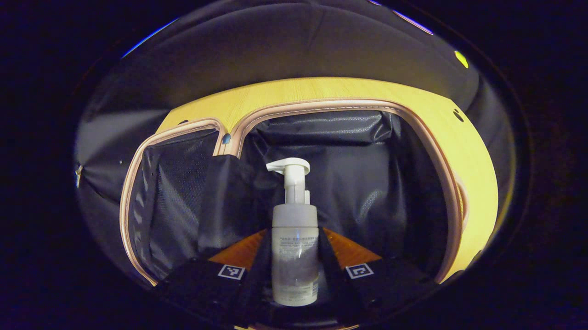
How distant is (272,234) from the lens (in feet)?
0.393

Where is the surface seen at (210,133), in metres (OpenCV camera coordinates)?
(-0.118, -0.054, 0.174)

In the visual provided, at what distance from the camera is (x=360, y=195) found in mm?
168

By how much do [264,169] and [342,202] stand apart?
105 millimetres

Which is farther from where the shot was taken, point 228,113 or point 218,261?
point 228,113

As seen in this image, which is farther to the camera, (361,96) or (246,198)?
(361,96)

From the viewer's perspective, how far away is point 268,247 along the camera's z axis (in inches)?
4.19

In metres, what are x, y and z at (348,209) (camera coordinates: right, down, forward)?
(0.061, 0.055, 0.162)

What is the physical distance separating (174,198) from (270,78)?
343 mm

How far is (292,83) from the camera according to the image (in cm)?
29.4

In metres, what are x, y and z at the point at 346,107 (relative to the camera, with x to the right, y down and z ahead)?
(0.061, -0.085, 0.161)

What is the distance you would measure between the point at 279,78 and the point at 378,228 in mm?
389

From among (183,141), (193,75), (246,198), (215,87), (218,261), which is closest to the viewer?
(218,261)

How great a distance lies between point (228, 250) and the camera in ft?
0.281

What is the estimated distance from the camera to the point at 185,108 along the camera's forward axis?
304mm

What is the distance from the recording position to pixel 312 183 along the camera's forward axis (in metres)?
0.181

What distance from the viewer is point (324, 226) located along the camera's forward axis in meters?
0.155

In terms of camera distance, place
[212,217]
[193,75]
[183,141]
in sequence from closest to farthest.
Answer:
[212,217]
[183,141]
[193,75]

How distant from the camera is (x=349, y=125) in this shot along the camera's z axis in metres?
0.175

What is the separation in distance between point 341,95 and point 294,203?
26.3 cm

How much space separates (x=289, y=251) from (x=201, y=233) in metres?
0.075

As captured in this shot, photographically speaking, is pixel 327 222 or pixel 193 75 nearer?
pixel 327 222

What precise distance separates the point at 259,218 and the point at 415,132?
8.41 inches
